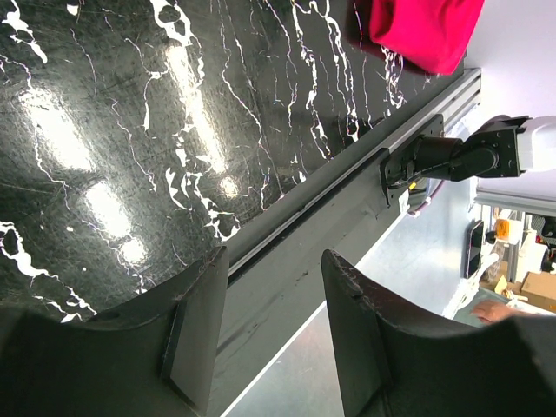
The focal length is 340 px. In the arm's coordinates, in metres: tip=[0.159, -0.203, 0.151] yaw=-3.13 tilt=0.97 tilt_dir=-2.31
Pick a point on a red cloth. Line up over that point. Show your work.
Red cloth: at (429, 32)
Going straight down, the gripper lands at: (139, 206)
Error right in the picture ≈ 0.368 m
Error up in the picture ≈ 0.184 m
Picture right, in the arm's axes = (cos(yaw), sin(yaw)) = (cos(-3.13), sin(-3.13)) = (-1.000, -0.012)
Picture up, in the arm's axes = (-sin(yaw), cos(yaw)) = (0.012, -1.000)
Move = error right * picture right + error up * picture up = 0.368 * (-1.000, -0.012) + 0.184 * (0.012, -1.000) = (-0.366, -0.188) m
Target = tip + move = (0.159, -0.203) + (-0.366, -0.188) = (-0.207, -0.391) m
Distance to move = sqrt((-0.366)^2 + (-0.188)^2) = 0.411 m
Lined up to begin with (within 0.02 m)? 0.411 >= 0.02, so no
